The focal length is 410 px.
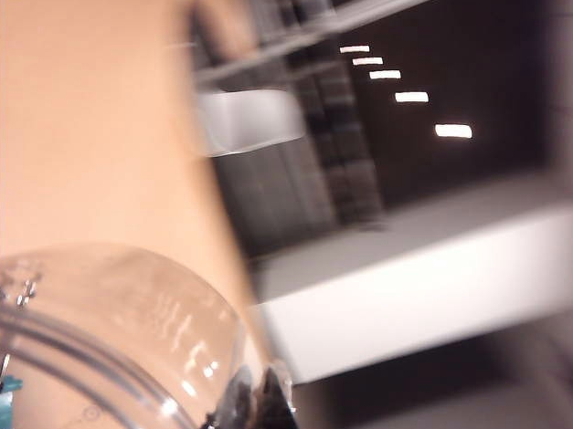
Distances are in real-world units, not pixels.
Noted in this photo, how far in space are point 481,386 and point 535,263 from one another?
2.10 m

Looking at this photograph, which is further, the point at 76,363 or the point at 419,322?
the point at 419,322

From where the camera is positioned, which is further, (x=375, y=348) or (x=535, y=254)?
(x=375, y=348)

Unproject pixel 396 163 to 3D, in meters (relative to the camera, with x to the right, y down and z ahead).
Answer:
(0.815, -0.377, 3.079)

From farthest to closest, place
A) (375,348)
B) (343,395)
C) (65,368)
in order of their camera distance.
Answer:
(343,395) → (375,348) → (65,368)

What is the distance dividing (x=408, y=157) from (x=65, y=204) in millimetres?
2988

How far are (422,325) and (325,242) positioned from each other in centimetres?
93.8

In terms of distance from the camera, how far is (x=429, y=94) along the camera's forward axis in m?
2.86

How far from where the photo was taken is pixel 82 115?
36.0 centimetres

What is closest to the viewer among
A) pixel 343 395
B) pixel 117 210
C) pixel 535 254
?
pixel 117 210

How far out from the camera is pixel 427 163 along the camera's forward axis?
3.10 m

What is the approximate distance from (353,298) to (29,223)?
2794mm

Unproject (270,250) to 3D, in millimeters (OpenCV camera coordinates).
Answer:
(-123, 287, 3294)

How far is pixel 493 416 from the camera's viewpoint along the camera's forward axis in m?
4.08

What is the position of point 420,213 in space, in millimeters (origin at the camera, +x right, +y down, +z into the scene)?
(989, -10, 3050)

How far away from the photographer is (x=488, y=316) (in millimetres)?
3030

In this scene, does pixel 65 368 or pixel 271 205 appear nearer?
pixel 65 368

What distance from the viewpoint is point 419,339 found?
3128 mm

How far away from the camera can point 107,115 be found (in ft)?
1.32

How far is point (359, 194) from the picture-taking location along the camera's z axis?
316.4 cm

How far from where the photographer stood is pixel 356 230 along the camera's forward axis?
10.402ft

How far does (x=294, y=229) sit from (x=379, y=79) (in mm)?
1247

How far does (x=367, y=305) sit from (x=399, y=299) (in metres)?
0.23
